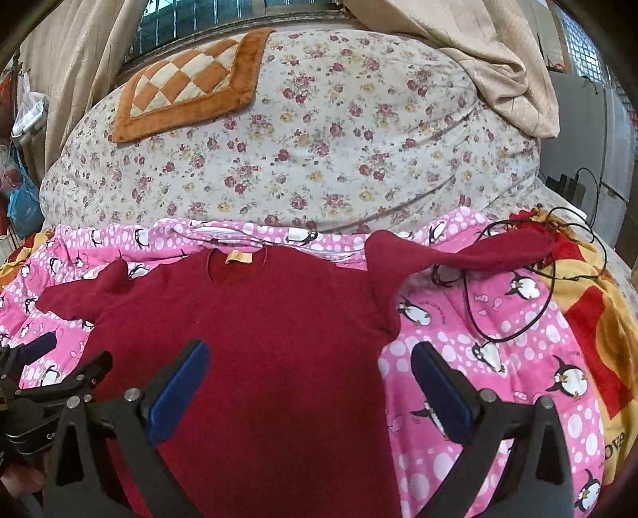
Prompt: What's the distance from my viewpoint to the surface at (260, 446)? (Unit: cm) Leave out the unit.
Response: 14.8

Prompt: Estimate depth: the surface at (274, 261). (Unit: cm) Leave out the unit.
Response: 37.7

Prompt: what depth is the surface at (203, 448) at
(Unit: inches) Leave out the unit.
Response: 5.5

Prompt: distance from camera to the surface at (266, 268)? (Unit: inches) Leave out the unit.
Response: 14.4

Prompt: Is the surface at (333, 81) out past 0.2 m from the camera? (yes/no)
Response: yes

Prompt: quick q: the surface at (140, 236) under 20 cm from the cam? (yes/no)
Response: no

